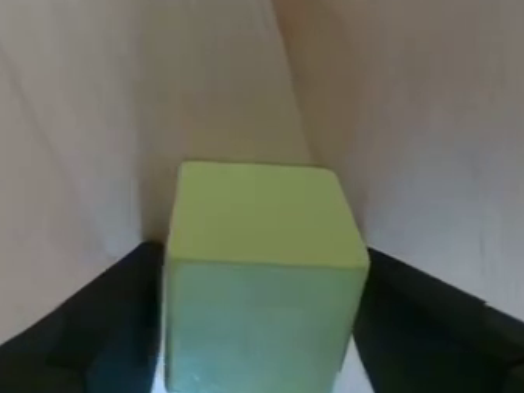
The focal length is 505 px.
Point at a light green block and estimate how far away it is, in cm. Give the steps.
Position in the image: (260, 278)
Edge pixels: (164, 278), (364, 286)
Size in the image = √((364 - 164)² + (286 - 278)²) = 200 px
Real size ≈ 3.2 cm
Depth = focal length × real size / size in the image = 505 × 3.2 / 200 = 8.1 cm
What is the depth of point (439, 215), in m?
0.093
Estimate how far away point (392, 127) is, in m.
0.085
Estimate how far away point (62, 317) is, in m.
0.071
